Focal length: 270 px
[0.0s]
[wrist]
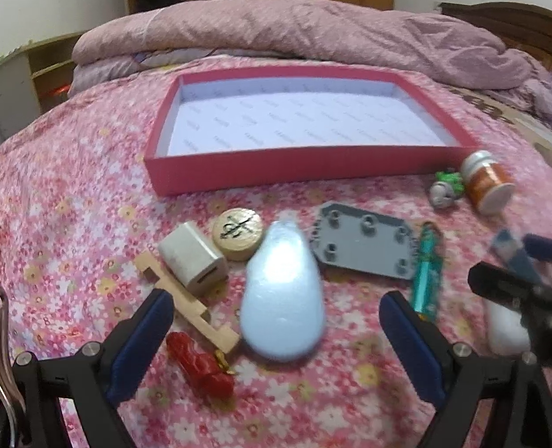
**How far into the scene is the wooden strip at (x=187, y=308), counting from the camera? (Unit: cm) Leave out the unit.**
12.3

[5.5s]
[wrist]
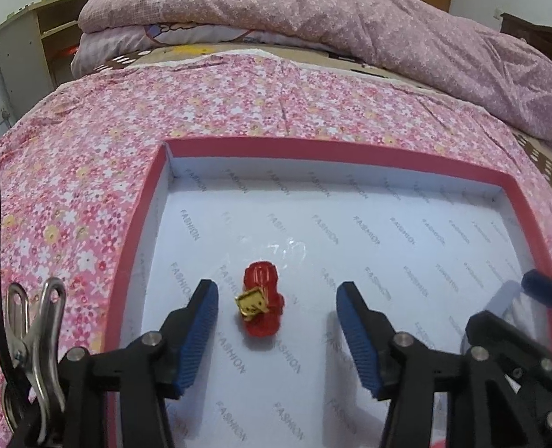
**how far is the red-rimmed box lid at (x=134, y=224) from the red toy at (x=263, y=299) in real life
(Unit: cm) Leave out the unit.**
7.2

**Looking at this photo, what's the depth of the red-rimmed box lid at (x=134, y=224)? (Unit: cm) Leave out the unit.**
12.0

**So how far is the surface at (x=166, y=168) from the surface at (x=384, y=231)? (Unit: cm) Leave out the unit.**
14.3

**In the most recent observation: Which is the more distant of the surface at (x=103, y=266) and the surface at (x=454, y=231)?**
surface at (x=454, y=231)

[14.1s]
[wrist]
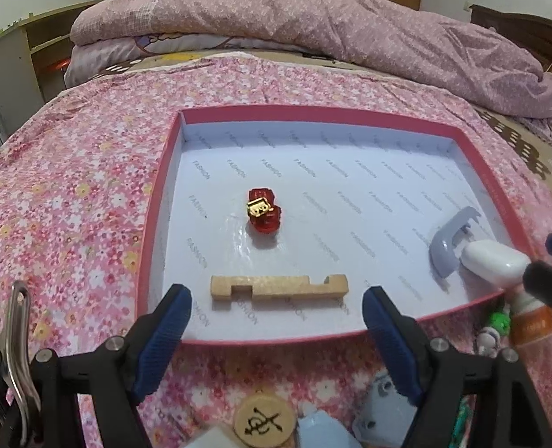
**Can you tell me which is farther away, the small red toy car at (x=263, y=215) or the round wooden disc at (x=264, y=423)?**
small red toy car

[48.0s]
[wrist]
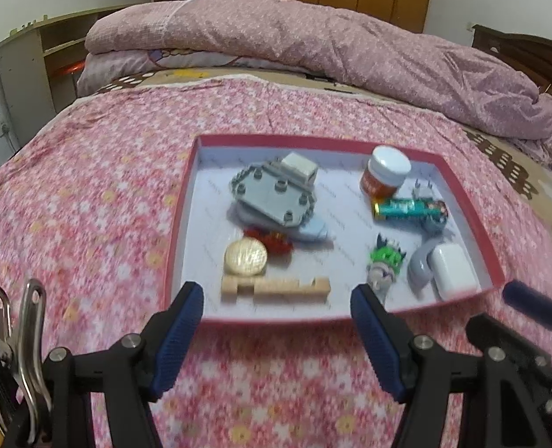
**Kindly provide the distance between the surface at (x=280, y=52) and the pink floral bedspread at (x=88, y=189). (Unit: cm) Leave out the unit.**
56.6

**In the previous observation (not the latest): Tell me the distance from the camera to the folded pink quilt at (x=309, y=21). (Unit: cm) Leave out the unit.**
50.2

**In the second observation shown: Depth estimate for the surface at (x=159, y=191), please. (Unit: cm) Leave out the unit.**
15.0

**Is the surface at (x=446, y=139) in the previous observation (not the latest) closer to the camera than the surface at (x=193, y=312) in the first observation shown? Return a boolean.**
false

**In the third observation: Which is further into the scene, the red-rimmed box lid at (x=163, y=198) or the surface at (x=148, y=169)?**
surface at (x=148, y=169)

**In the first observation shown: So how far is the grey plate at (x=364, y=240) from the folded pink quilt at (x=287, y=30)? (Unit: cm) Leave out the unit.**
70.1

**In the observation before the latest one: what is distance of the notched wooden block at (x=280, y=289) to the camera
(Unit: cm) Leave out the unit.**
14.3

